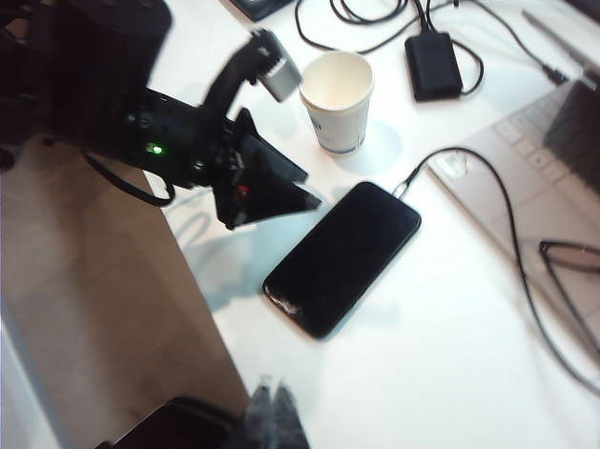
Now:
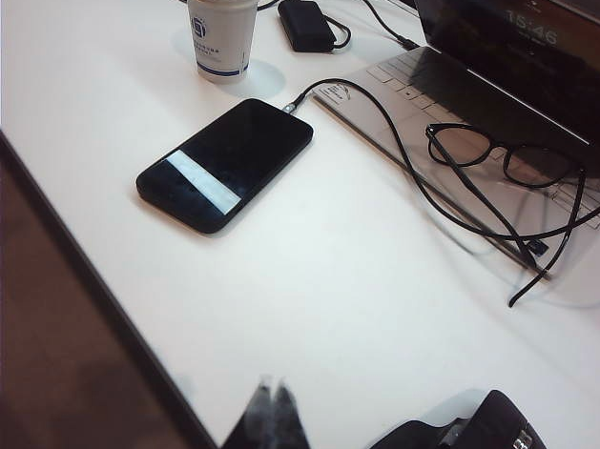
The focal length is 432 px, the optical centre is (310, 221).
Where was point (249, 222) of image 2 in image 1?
[352, 327]
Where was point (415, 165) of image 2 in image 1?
[527, 264]
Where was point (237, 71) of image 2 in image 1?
[352, 148]
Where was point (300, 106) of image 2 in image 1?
[412, 182]
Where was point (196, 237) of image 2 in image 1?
[307, 341]
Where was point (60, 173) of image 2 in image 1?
[210, 271]
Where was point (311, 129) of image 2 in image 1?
[419, 217]
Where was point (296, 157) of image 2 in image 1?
[402, 251]
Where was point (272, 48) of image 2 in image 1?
[393, 101]
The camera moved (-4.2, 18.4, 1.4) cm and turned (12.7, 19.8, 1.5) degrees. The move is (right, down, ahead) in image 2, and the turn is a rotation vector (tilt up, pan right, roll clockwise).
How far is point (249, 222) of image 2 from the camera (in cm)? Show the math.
Match in image 1: (352, 327)
Lens distortion: small
Corrected for the turn = (352, 327) rotated by (-12.7, -19.8, -1.5) degrees = (201, 442)
Shift in y = 442 − 222 = 220 px
Pixels from centre = 442 − 221 = 221 px
Depth = (focal length × move down − pixels from centre × move ahead) / shift = (432 × 18.4 − 221 × 1.4) / 220 = (7948.8 − 309.4) / 220 = 7639.4 / 220 = 34.7 cm
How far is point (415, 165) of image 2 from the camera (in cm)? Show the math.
Match in image 1: (527, 264)
Lens distortion: small
Corrected for the turn = (527, 264) rotated by (-12.7, -19.8, -1.5) degrees = (369, 352)
Shift in y = 352 − 165 = 187 px
Pixels from centre = 352 − 221 = 131 px
Depth = (focal length × move down − pixels from centre × move ahead) / shift = (432 × 18.4 − 131 × 1.4) / 187 = (7948.8 − 183.4) / 187 = 7765.4 / 187 = 41.5 cm
